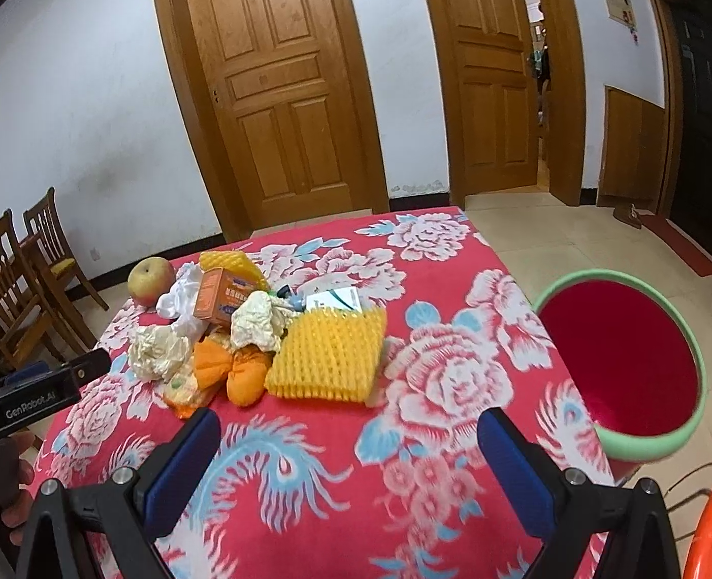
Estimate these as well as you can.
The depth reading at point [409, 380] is 8.8 inches.
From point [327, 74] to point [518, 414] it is 70.9 inches.
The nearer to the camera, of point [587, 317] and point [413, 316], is point [413, 316].
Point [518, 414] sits 7.1 inches from the camera.
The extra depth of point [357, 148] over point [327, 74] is 10.0 inches.
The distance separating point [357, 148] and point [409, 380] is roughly 67.1 inches.
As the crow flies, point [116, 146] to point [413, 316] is 79.4 inches.
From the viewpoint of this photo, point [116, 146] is 51.7 inches away.
